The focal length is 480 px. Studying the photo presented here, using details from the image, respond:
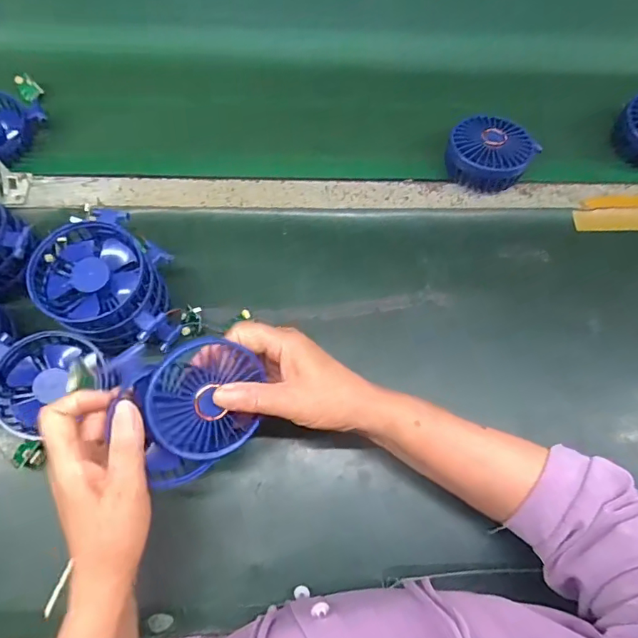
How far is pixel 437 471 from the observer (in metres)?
0.369

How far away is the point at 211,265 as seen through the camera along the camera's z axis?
19.82 inches

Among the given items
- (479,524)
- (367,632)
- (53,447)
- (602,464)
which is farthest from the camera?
(479,524)

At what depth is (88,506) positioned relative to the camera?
30.8 cm

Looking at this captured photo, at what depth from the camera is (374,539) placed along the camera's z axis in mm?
422

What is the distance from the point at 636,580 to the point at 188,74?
2.516 feet

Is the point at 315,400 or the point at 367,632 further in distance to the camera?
the point at 315,400

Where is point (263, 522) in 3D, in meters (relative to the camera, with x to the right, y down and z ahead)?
(-0.049, 0.179, 0.423)

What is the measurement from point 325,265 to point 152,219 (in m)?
0.191

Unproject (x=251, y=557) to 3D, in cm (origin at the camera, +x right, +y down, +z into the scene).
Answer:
(-5.8, 20.4, 41.2)

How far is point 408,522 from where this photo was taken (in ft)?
1.423

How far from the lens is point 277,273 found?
19.55 inches

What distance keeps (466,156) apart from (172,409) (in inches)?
15.11

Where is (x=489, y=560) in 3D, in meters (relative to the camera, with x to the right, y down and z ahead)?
(0.146, 0.207, 0.412)

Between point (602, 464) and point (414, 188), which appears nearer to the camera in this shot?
point (602, 464)

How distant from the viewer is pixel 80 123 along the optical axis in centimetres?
70.3

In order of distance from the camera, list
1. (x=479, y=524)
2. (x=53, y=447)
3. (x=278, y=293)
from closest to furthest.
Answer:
(x=53, y=447), (x=479, y=524), (x=278, y=293)

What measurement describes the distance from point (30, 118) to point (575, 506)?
64.3 cm

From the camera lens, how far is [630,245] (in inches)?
19.28

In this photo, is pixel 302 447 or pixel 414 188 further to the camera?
pixel 414 188

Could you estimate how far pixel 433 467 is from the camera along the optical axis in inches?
14.46

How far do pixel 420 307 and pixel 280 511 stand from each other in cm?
24.1

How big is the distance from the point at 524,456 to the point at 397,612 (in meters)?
0.151
